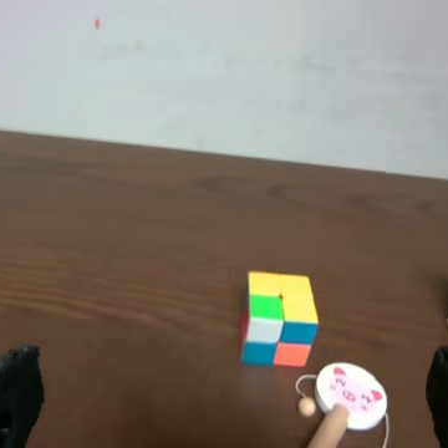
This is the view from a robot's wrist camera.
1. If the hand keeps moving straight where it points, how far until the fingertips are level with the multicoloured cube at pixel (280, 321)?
15.7 centimeters or so.
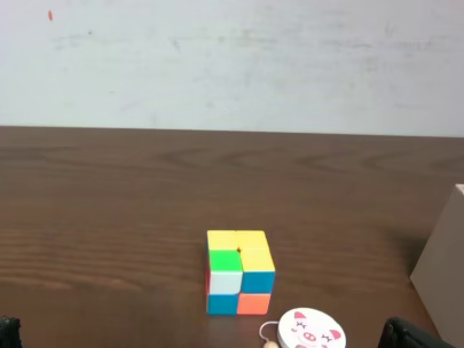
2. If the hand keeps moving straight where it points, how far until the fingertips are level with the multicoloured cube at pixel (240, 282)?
16.0 centimeters or so.
